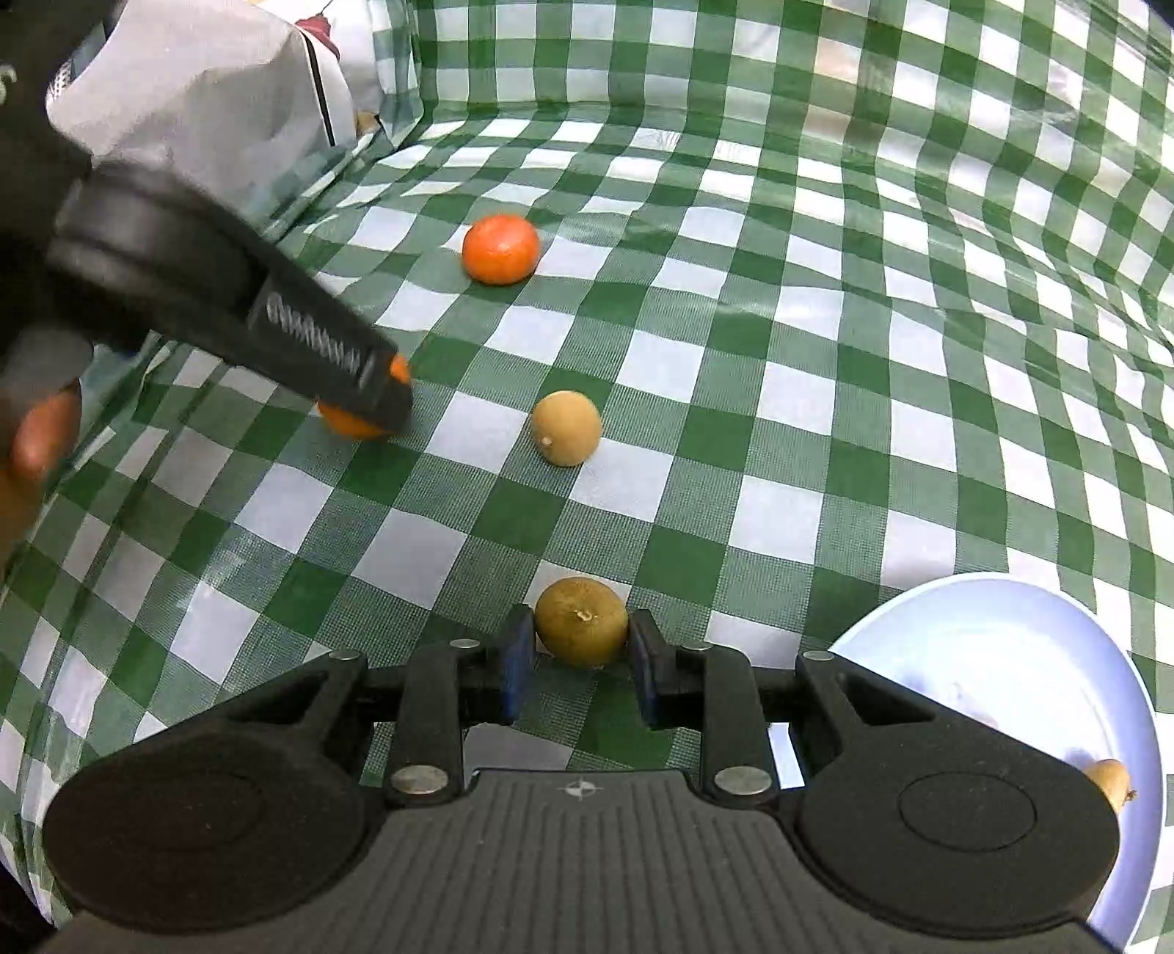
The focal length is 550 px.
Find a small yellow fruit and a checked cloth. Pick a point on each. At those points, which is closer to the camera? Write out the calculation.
Small yellow fruit: at (580, 621), depth ~ 13.6 cm
Checked cloth: at (853, 282), depth ~ 26.5 cm
Compare the depths: 13.6 < 26.5
Closer: small yellow fruit
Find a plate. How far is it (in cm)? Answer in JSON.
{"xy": [1012, 654], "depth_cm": 15.2}
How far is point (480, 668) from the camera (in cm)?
9.9
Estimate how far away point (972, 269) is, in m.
0.271
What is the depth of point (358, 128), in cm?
35.2
